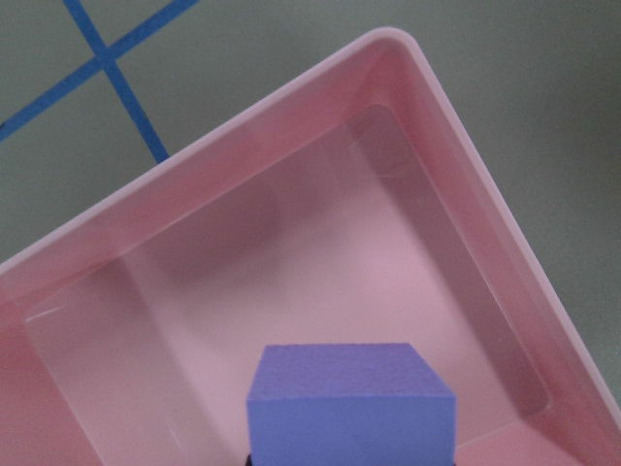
Question: How far does the camera sit from the surface at x=524, y=165?
Answer: 10.7 inches.

Question: How far does the camera sit from the surface at x=113, y=342?
Answer: 12.6 inches.

Question: How far does the camera sit from the surface at x=381, y=81?
Answer: 9.3 inches.

Question: How far does the camera sit from the surface at x=610, y=74?
Answer: 10.3 inches.

Question: How far does the camera sit from the surface at x=313, y=321?
Answer: 11.7 inches.

